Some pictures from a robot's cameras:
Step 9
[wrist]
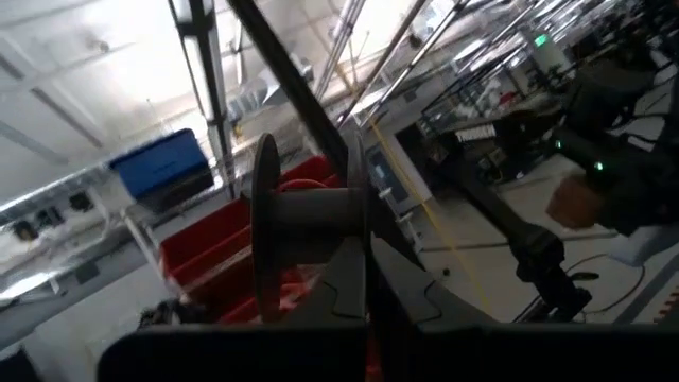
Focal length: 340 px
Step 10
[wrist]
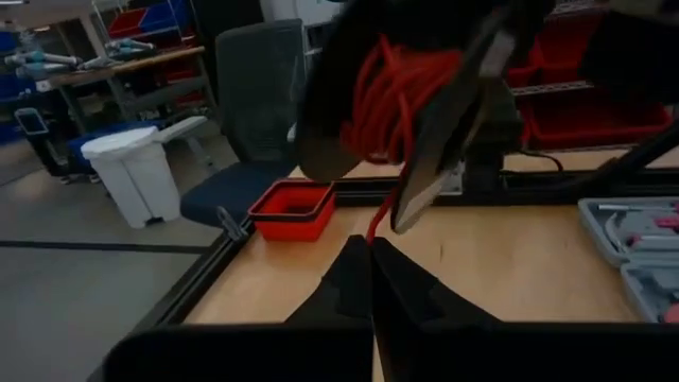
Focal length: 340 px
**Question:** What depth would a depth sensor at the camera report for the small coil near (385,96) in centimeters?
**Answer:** Around 9 cm.

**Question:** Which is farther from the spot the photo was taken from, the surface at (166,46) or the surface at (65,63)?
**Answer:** The surface at (166,46).

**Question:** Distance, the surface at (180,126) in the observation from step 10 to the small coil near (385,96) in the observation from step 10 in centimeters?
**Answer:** Around 154 cm.

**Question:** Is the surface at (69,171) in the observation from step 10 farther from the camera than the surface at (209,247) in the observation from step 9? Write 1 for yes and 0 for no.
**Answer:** 1

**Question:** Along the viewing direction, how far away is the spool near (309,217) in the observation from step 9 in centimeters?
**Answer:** Around 11 cm.

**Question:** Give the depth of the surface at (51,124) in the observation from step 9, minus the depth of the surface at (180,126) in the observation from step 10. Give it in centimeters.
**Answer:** 153 cm.

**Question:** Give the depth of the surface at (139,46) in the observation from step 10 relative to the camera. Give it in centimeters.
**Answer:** Around 350 cm.

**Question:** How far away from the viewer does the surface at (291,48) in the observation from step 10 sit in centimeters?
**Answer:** Around 134 cm.

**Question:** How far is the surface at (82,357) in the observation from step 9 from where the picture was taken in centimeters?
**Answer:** Around 387 cm.

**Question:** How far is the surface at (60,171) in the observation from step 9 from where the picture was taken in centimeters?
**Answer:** Around 345 cm.

